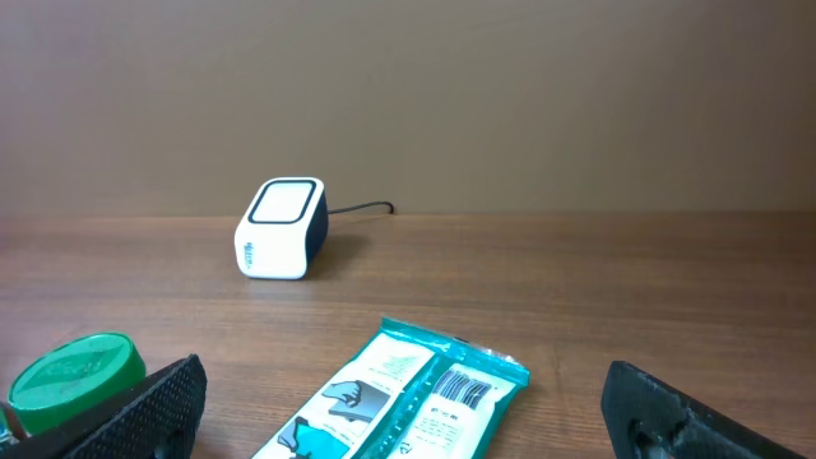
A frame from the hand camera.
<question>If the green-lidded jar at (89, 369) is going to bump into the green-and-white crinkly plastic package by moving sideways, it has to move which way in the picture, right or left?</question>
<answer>right</answer>
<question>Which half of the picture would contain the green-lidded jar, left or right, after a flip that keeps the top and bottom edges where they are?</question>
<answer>right</answer>
